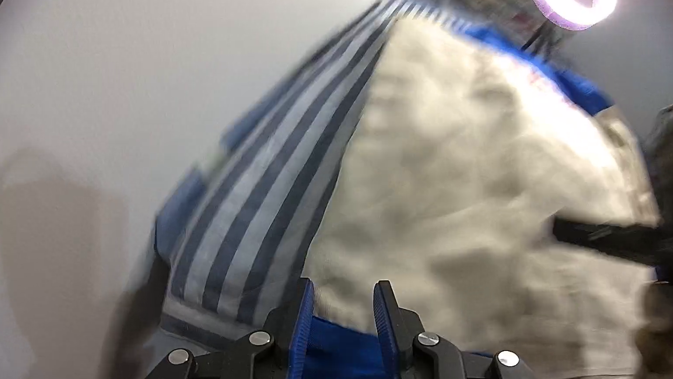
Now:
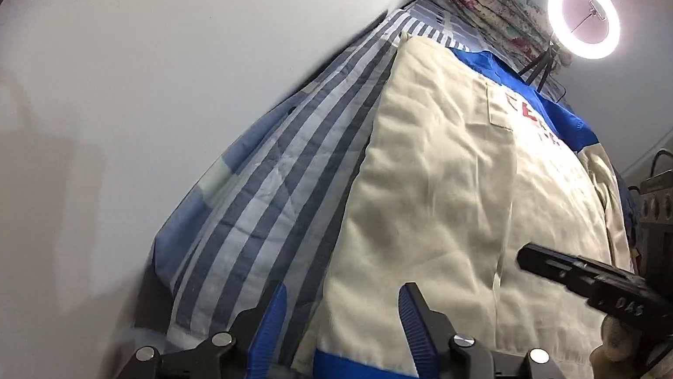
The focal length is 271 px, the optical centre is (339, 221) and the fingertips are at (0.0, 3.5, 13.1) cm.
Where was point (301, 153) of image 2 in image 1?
[294, 128]
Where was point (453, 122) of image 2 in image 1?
[453, 94]
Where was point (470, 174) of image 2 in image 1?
[473, 139]
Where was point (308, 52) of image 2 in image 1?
[301, 41]
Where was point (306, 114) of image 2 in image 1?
[300, 93]
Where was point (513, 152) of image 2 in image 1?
[521, 118]
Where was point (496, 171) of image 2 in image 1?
[503, 136]
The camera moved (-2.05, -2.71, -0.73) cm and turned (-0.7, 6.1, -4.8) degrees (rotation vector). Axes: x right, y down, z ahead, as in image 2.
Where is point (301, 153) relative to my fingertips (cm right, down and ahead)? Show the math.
Same point in image 1: (294, 128)
Lens distortion: too large to triangulate
Depth by eye ≈ 20.8 cm
Right of the camera ≈ -3.0 cm
Down from the camera ≈ -5.4 cm
From the fingertips = (right, down, depth) − fingertips = (-3.0, -5.4, 20.8) − (0.0, 3.5, 13.1) = (-3.0, -8.9, 7.7) cm
Between the fingers? no
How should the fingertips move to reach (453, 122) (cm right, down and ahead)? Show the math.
Same point in image 1: (453, 94)
Lens distortion: too large to triangulate
Depth by eye ≈ 25.4 cm
Right of the camera ≈ 12.0 cm
Down from the camera ≈ -10.4 cm
From the fingertips = (right, down, depth) − fingertips = (12.0, -10.4, 25.4) − (0.0, 3.5, 13.1) = (12.0, -13.9, 12.3) cm
Between the fingers? no
